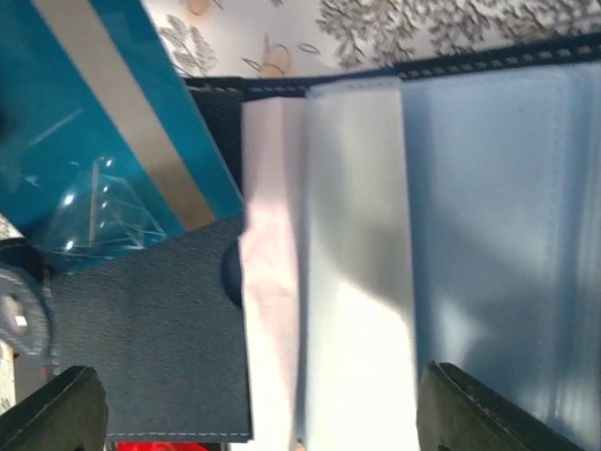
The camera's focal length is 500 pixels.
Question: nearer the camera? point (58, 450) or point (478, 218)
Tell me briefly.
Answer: point (58, 450)

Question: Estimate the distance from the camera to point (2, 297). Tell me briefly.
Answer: Roughly 0.112 metres from the viewpoint.

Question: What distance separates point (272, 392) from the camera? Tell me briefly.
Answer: Depth: 0.133 metres.

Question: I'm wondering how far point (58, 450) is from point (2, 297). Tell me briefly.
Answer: Approximately 0.053 metres.

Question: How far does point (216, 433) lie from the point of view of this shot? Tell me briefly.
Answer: Around 0.141 metres.

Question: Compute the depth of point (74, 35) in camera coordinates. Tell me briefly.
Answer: Depth: 0.086 metres.

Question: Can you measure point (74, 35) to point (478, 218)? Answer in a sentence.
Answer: I'd say 0.085 metres.

